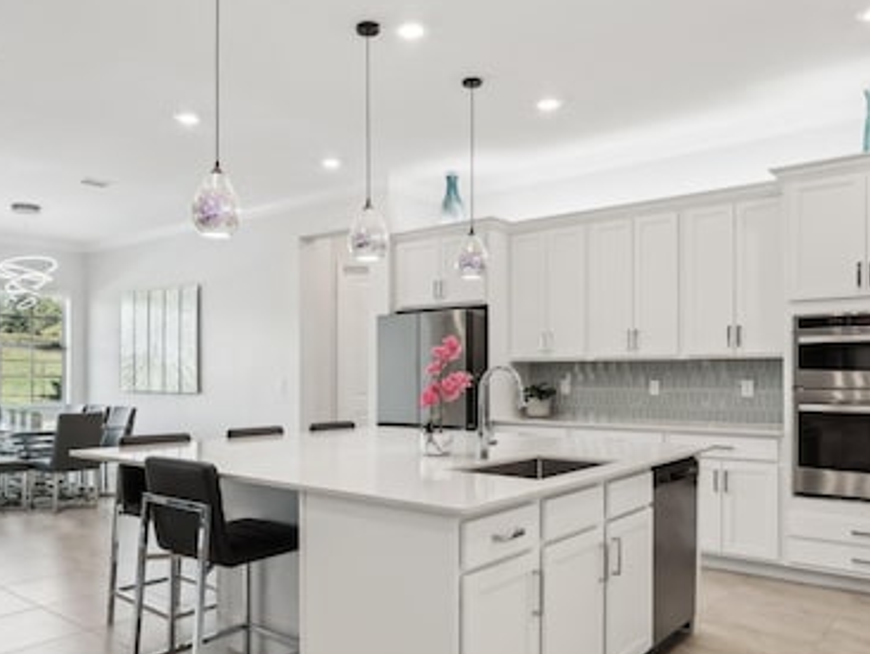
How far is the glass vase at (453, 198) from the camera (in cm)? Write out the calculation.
Edge pixels: (453, 171), (453, 219)
Real size ~ 36.6 cm
Size in the image = 219 - 171 = 48 px
Focal length ~ 760 px
Depth = focal length * real size / size in the image = 760 * 36.6 / 48 = 579.5 cm
